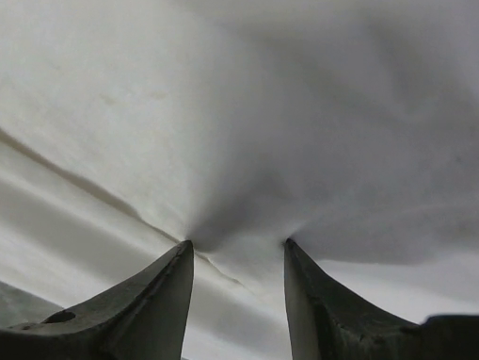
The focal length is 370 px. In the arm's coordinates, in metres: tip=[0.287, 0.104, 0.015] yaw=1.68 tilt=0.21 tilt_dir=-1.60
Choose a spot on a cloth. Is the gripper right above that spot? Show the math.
Cloth: pixel (354, 118)
Going straight down, the gripper lands at: (238, 244)
Offset right in the picture ~ 0.033 m
Offset up in the picture ~ 0.067 m
Picture right, in the arm's axes = (cos(yaw), sin(yaw)) = (cos(1.68), sin(1.68)) = (-0.109, 0.994)
Picture up, in the arm's axes = (-sin(yaw), cos(yaw)) = (-0.994, -0.109)
Move = offset right * picture right + offset up * picture up = 0.033 * (-0.109, 0.994) + 0.067 * (-0.994, -0.109) = (-0.070, 0.025) m
Target = tip + move = (0.287, 0.104) + (-0.070, 0.025) = (0.217, 0.129) m
Distance to move = sqrt((-0.070)**2 + 0.025**2) = 0.074 m
Lined up (within 0.02 m)? 0.074 >= 0.02, so no
